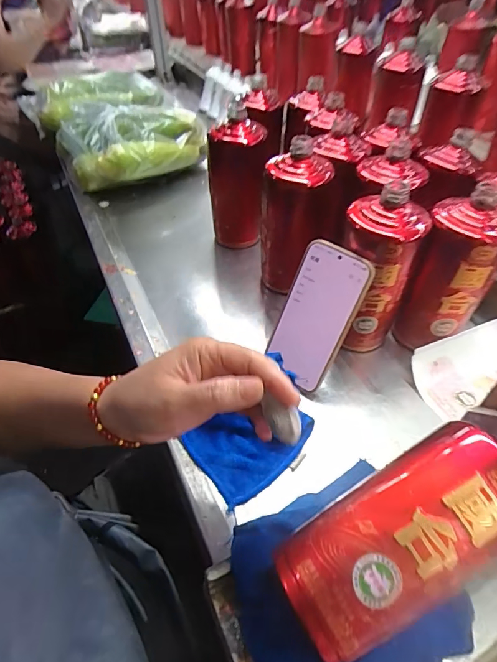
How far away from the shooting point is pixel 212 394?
0.836 feet

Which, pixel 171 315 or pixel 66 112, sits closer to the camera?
pixel 171 315

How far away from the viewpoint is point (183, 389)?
10.29 inches

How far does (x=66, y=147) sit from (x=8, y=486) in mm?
620

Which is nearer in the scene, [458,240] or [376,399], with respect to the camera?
[458,240]

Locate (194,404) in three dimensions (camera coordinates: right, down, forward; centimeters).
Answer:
(-3.4, 4.7, 25.5)

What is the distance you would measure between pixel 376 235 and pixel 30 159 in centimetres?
125.8

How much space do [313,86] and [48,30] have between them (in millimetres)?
1053

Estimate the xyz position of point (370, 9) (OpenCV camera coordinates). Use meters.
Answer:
(0.376, -0.988, 1.235)

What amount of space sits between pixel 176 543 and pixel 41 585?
0.26 meters

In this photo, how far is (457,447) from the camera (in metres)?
0.29

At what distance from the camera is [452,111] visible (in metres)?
0.63

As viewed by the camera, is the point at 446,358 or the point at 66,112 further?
the point at 66,112

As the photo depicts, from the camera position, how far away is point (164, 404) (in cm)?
26.1

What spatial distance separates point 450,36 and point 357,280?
0.75 meters

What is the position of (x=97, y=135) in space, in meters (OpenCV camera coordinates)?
(-0.248, -0.321, 0.660)

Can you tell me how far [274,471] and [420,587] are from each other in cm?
17.3

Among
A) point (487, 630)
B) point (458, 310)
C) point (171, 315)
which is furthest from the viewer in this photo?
point (171, 315)

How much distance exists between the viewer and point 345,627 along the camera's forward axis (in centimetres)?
23.4

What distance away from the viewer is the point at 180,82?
1165 millimetres

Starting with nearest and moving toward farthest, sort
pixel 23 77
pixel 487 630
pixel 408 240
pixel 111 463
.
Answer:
pixel 487 630, pixel 408 240, pixel 111 463, pixel 23 77

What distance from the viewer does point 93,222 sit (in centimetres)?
66.4

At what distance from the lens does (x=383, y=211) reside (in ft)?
1.29
